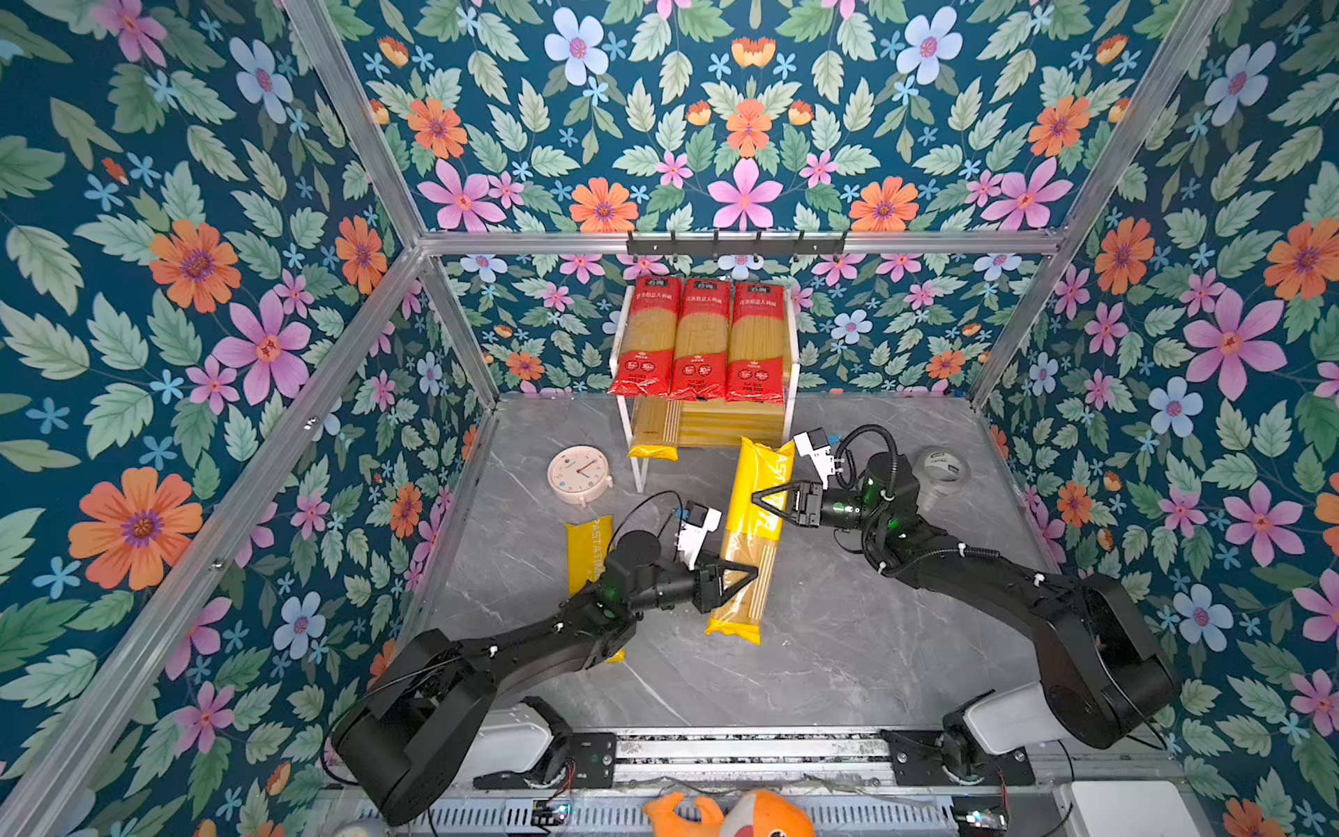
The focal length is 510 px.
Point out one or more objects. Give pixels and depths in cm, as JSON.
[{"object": "orange plush toy", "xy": [756, 812], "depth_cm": 64.5}, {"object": "pink round clock", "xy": [579, 473], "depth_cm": 105.8}, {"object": "black hook rail", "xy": [674, 247], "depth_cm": 93.6}]
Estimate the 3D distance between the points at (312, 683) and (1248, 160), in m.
1.439
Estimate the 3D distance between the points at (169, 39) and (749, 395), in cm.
75.1
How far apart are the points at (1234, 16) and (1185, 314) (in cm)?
37.4
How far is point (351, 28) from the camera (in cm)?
71.6
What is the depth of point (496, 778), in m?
0.747
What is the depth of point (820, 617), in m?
0.897
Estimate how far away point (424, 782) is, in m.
0.432
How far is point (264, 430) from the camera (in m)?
0.655
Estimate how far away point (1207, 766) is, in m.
0.712
